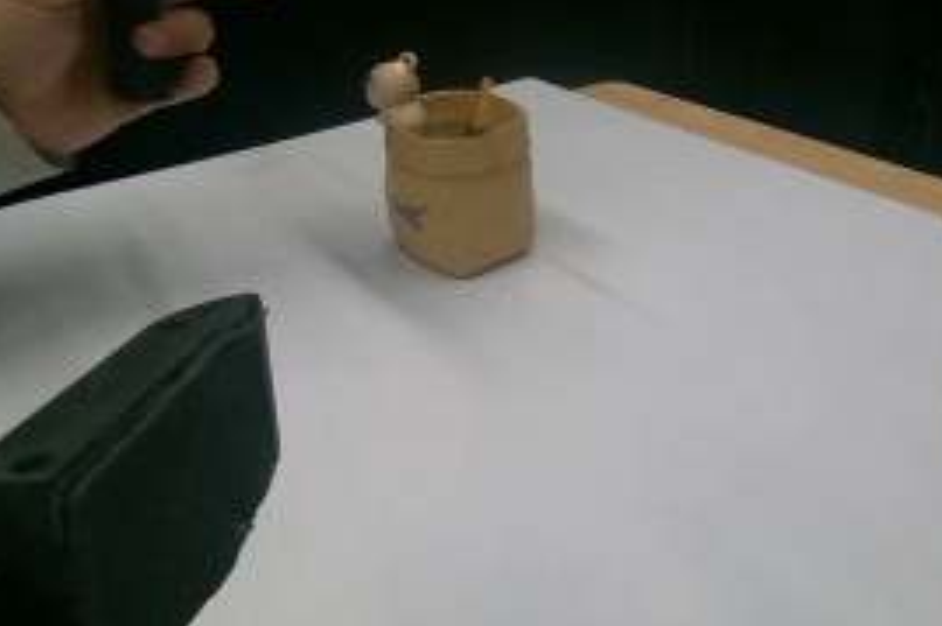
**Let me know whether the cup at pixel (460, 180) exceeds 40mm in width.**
yes

